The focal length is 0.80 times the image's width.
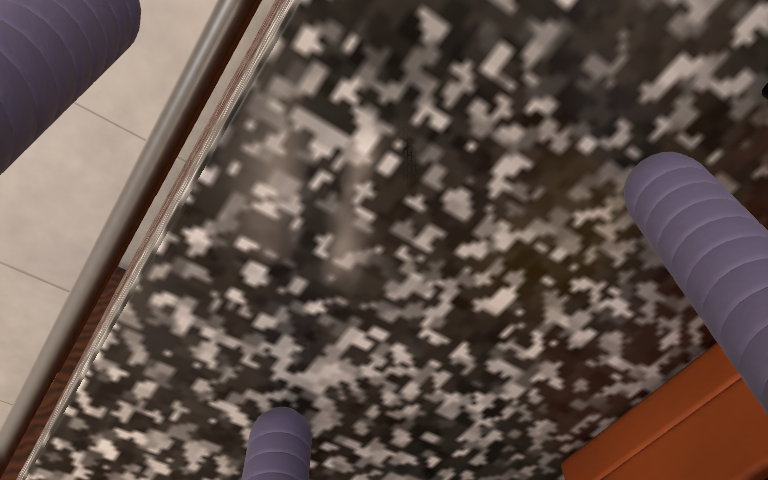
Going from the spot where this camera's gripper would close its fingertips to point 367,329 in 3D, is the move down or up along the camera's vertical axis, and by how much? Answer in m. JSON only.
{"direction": "down", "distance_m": 0.027}

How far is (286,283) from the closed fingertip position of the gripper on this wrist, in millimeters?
26

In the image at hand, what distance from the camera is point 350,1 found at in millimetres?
117

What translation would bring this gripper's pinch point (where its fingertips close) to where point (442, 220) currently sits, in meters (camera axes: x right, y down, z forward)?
(0.020, -0.002, 0.005)

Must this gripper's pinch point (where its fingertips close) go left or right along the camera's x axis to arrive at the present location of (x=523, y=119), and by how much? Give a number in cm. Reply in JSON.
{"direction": "right", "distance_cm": 3.6}

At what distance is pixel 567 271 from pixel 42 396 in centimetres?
40.3

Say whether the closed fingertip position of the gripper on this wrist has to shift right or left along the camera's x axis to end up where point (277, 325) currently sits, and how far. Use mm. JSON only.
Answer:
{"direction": "left", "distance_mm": 21}

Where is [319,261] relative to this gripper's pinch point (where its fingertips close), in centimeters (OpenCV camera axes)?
(-0.9, 0.8, 1.0)

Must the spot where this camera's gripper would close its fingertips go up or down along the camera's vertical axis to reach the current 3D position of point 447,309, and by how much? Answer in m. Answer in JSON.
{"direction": "down", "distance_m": 0.021}

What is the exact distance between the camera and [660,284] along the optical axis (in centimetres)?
15.9

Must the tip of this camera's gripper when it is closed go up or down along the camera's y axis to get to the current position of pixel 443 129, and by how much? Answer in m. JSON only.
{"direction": "up", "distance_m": 0.021}

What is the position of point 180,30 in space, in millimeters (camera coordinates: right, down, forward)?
(-336, -346, 1019)

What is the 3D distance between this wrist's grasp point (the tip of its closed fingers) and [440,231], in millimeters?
21

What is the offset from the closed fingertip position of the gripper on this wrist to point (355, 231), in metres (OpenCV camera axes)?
(0.000, 0.001, 0.006)

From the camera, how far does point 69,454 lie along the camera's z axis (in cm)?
18.9

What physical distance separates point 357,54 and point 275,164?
0.030 m

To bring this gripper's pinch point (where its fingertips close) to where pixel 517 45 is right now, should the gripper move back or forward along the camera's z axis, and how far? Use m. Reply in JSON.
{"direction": "back", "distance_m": 0.018}

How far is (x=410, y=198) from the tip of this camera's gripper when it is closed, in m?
0.014

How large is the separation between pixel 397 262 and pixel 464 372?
0.043m

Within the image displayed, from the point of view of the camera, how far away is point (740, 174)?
14.1cm
